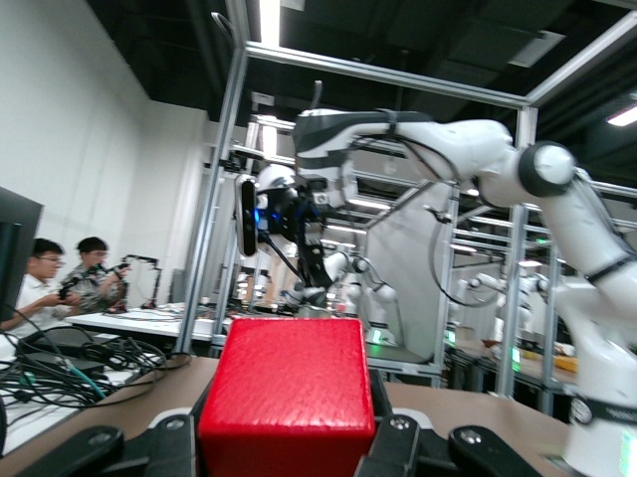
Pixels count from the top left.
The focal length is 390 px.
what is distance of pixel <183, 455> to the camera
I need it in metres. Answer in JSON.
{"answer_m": 0.096}
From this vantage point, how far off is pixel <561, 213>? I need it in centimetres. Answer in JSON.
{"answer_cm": 76.6}
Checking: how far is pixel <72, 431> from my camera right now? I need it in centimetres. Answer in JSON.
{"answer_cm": 62.9}
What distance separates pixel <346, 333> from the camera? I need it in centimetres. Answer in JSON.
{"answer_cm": 14.9}
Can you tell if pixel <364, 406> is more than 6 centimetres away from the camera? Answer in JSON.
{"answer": true}
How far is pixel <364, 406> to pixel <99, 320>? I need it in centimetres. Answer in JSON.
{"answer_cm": 216.8}
